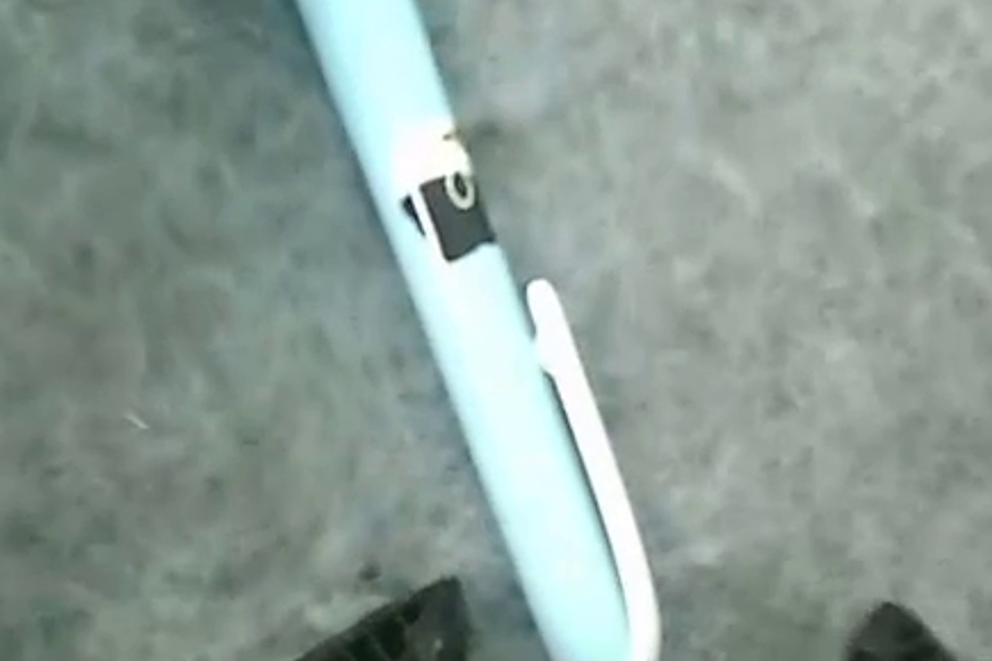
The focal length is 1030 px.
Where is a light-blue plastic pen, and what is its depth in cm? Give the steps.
Pixel: (461, 292)
Edge pixels: (439, 363), (564, 314)
Size in pixels = √((564 − 439)² + (363 − 314)²) = 134 px
Real size ≈ 1.6 cm
Depth = focal length × real size ÷ size in pixels = 1030 × 1.6 ÷ 134 = 12.3 cm
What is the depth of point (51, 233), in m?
0.118
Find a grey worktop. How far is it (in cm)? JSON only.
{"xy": [961, 178], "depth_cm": 13.3}
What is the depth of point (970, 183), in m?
0.134
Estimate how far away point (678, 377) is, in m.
0.130
